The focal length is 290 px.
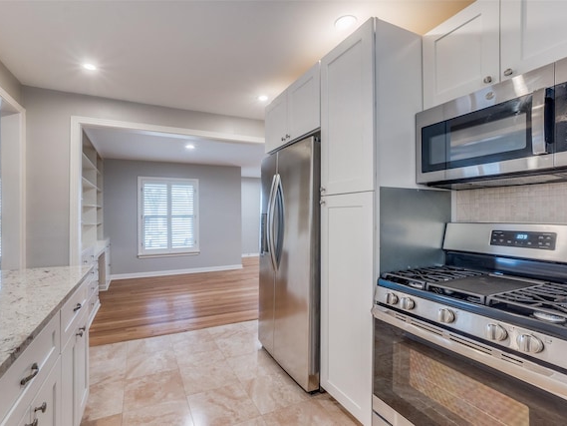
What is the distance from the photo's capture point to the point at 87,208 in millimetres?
4451

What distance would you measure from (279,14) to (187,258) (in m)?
5.40

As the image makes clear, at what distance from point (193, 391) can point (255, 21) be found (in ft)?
8.30

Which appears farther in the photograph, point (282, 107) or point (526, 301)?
point (282, 107)

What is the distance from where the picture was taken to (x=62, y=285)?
4.61 ft

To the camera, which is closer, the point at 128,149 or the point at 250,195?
the point at 128,149

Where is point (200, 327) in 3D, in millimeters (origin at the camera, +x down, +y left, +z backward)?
(1286, 931, -3225)

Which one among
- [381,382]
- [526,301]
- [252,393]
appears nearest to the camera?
[526,301]

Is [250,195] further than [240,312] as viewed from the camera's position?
Yes

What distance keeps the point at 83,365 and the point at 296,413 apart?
1.33 m

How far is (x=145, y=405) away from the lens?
189 cm

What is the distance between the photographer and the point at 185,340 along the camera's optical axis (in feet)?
9.43

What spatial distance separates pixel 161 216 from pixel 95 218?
5.12 ft

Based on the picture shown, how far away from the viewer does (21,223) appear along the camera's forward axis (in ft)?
8.34

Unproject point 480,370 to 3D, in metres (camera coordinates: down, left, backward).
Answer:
(0.57, -0.72, -1.09)

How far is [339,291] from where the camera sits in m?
1.79

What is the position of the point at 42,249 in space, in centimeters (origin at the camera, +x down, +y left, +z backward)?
(35, 228, -266)

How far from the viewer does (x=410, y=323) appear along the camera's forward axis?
134 centimetres

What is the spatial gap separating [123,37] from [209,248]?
197 inches

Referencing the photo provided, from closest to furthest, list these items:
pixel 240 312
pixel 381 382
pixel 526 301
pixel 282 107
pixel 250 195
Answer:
pixel 526 301 → pixel 381 382 → pixel 282 107 → pixel 240 312 → pixel 250 195

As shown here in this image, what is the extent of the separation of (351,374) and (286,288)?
2.39 feet

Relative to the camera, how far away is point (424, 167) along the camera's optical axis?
164 centimetres

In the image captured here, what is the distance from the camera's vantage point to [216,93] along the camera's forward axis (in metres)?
2.86
